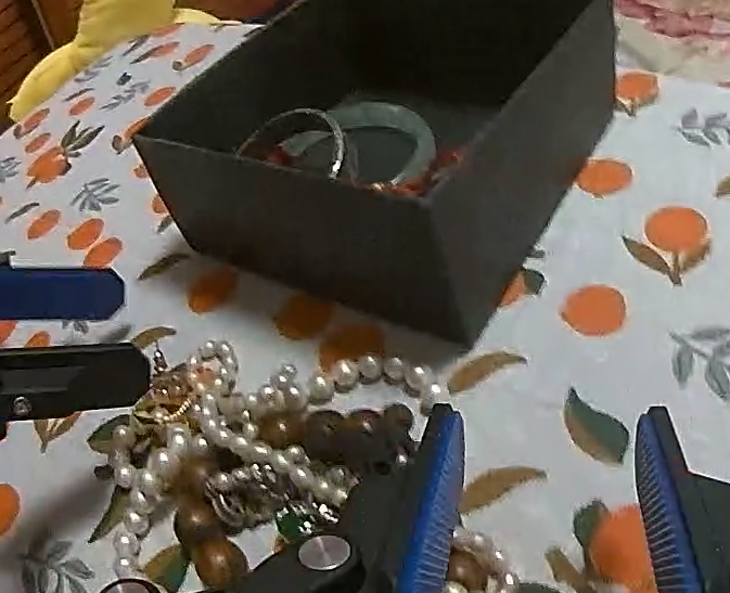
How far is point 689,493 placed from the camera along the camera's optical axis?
8.8 cm

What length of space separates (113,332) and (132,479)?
0.236 ft

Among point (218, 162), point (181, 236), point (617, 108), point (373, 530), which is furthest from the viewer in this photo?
point (181, 236)

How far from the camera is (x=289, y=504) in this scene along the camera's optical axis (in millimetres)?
166

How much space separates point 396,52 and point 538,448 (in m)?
0.191

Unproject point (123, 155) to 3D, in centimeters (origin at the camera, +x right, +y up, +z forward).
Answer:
(-13.5, 7.2, 34.3)

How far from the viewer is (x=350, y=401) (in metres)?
0.194

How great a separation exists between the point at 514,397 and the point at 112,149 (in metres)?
0.277

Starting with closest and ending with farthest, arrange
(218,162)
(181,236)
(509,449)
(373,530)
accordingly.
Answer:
1. (373,530)
2. (509,449)
3. (218,162)
4. (181,236)

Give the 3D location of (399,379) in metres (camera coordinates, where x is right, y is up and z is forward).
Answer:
(0.010, -0.024, 0.191)

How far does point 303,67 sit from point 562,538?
21.5cm

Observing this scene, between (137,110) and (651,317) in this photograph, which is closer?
(651,317)

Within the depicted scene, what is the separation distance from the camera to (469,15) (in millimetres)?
251

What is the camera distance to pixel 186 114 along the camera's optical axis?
238 mm

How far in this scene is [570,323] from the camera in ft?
0.615

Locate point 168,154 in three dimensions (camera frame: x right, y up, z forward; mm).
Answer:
(-67, 45, 213)

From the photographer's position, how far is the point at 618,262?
0.197 m

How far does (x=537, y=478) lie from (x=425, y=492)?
0.242ft

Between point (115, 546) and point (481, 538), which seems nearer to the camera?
point (481, 538)

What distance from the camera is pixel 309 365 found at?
0.207 meters

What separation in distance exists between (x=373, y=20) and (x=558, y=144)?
0.399ft

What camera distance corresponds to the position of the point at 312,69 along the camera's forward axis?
283 millimetres

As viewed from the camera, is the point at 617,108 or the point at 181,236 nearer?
the point at 617,108
